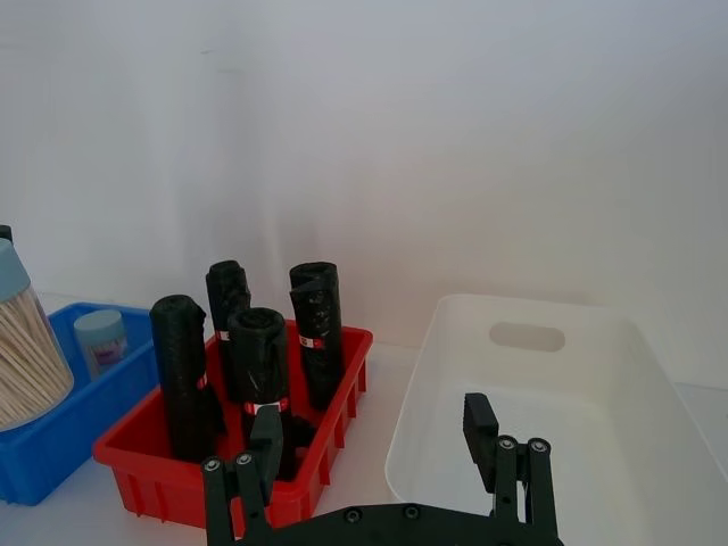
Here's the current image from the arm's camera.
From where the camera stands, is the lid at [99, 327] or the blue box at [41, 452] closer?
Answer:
The blue box.
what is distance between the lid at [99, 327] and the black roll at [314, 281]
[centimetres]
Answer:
Approx. 26.9 cm.
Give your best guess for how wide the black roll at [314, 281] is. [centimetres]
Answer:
Approx. 4.0 cm.
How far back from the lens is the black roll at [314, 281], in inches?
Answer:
Approx. 16.7 in.
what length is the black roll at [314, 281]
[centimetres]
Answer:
Approx. 15.9 cm.
